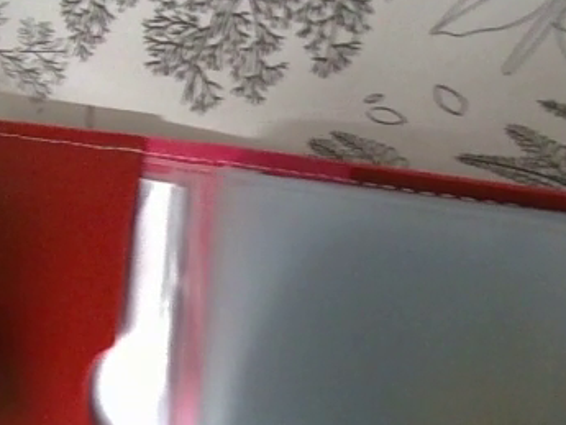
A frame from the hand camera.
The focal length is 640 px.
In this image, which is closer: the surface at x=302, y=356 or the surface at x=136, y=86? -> The surface at x=302, y=356
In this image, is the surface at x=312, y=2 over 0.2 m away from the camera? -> No
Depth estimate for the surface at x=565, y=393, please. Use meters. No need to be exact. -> 0.09 m
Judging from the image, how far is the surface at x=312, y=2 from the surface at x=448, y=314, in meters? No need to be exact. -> 0.06 m
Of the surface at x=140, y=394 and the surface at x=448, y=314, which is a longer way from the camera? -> The surface at x=140, y=394
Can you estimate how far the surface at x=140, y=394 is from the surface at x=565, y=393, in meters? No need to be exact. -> 0.08 m
